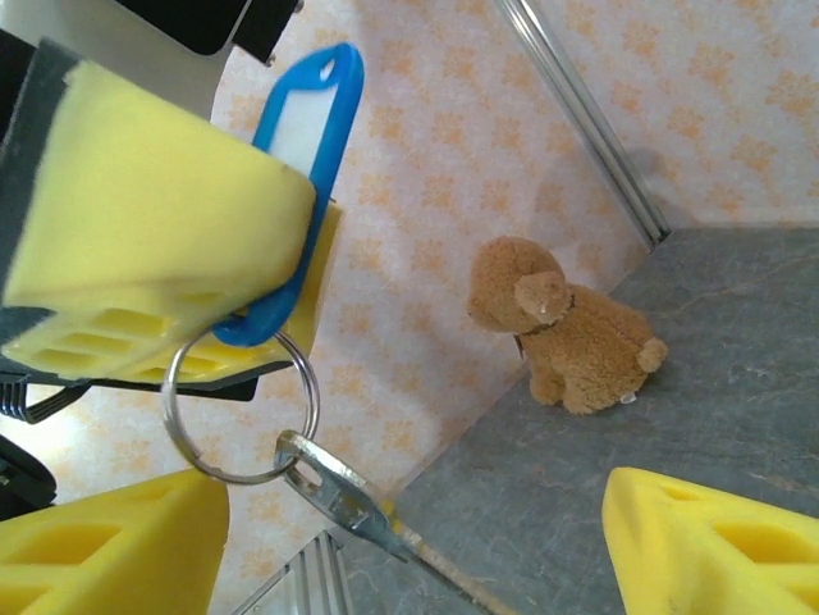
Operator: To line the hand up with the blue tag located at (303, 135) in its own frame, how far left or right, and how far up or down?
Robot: Left by 1.6 cm, then up by 6.3 cm
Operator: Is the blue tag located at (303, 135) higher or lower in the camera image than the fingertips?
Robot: Higher
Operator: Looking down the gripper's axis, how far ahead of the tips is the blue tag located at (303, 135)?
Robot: Roughly 0.7 cm
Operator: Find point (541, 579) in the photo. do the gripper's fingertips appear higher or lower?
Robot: Higher
